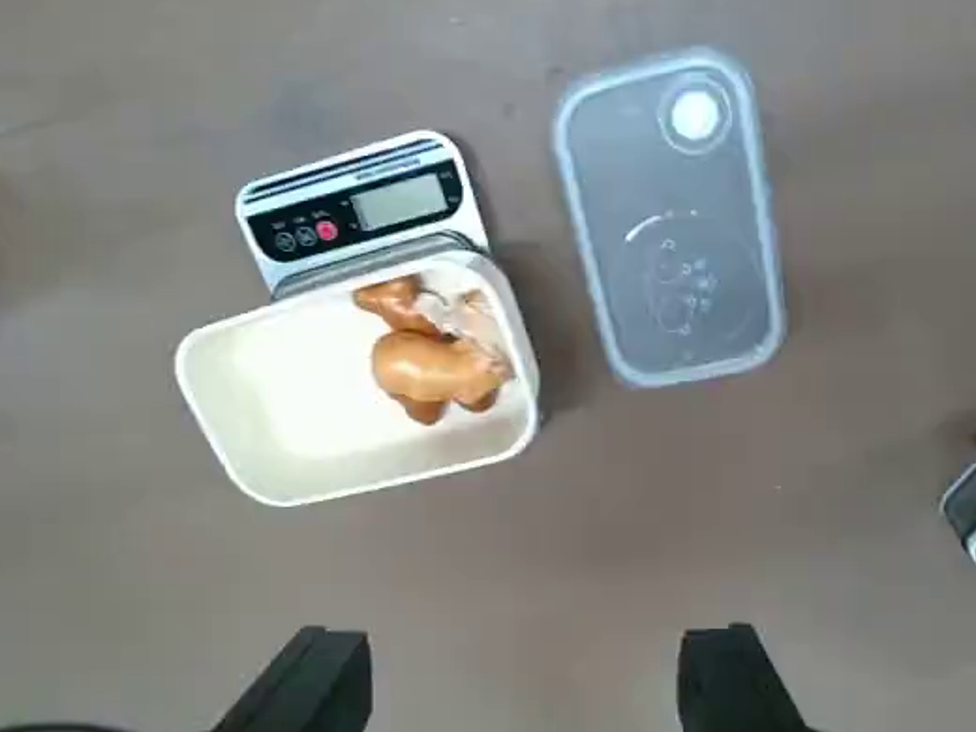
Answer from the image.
Judging from the image, the lid located at (655,136) is about 19.1 centimeters long.
From the viewpoint of this photo, the lid located at (655,136) is 41.7 centimeters away.
The breadth of the lid located at (655,136) is about 11.6 centimeters.
